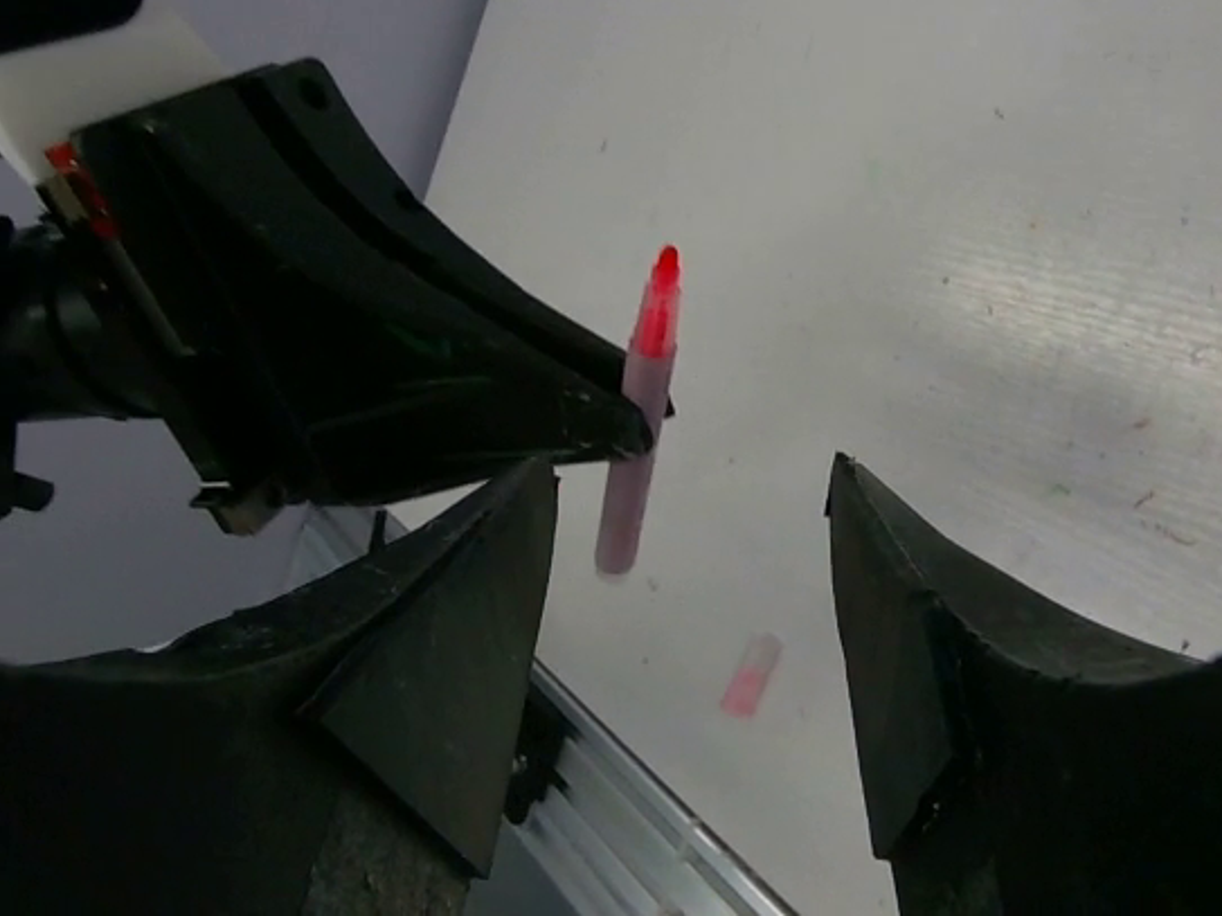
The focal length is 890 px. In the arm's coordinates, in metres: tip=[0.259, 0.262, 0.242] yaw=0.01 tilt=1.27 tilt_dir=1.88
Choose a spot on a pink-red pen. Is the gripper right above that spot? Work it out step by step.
Pink-red pen: pixel (653, 340)
Going straight down, the gripper lands at: (1163, 550)
Offset right in the image ≈ -0.033 m
Offset up in the image ≈ 0.036 m
Image right, in the arm's axes = (cos(yaw), sin(yaw)) = (cos(0.01), sin(0.01)) = (1.000, 0.010)
Image up, in the arm's axes = (-sin(yaw), cos(yaw)) = (-0.010, 1.000)
Move = offset right × image right + offset up × image up = -0.033 × (1.000, 0.010) + 0.036 × (-0.010, 1.000) = (-0.033, 0.036) m
Target = tip + move = (0.259, 0.262) + (-0.033, 0.036) = (0.226, 0.298) m
Distance to move = √((-0.033)² + 0.036²) = 0.049 m
Lined up (within 0.02 m)? 0.049 ≥ 0.02, so no
